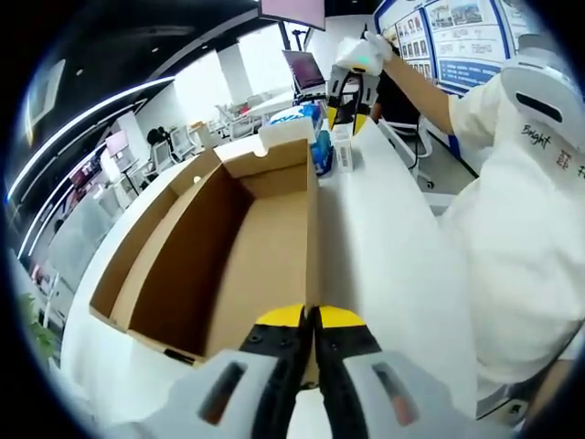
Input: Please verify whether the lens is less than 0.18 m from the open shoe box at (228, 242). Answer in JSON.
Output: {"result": false}
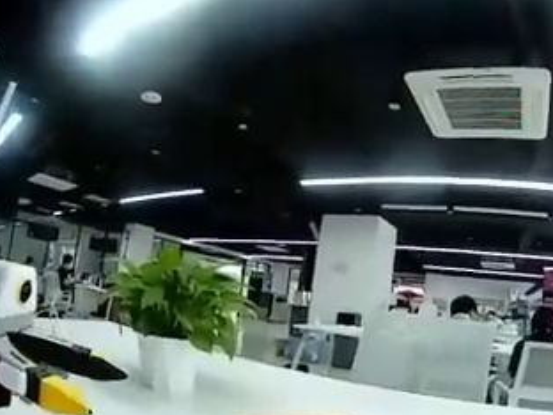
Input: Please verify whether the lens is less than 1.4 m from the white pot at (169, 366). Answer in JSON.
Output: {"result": true}
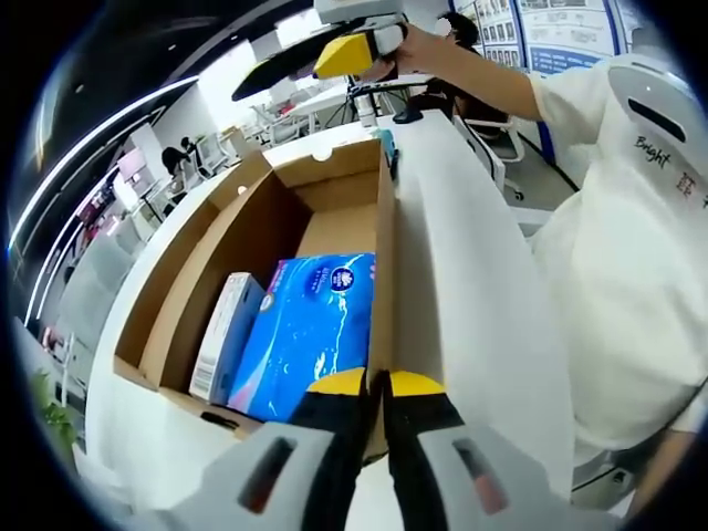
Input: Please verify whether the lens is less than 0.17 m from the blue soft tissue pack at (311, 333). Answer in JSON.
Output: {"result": true}
